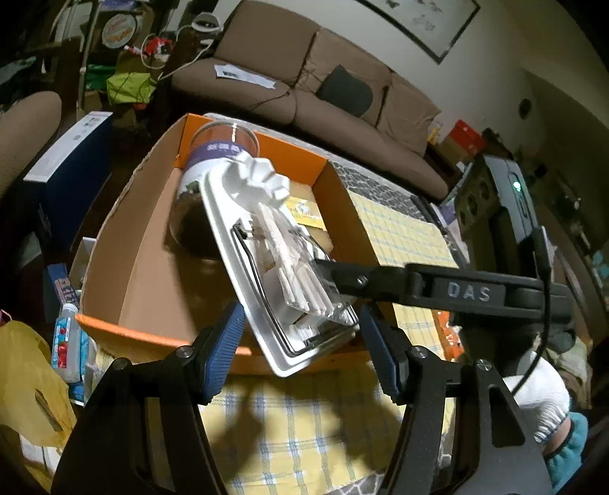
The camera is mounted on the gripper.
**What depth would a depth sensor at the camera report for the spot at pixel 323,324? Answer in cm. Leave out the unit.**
13.3

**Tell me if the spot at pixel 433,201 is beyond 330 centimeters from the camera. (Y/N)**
N

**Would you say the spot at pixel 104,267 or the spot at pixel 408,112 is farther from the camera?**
spot at pixel 408,112

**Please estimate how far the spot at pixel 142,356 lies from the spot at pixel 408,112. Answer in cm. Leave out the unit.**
197.0

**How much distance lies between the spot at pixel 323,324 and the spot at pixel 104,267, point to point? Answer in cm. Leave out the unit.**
15.5

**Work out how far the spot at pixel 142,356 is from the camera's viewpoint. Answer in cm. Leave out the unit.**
11.8

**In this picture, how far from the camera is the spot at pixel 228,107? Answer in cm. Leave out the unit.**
85.7

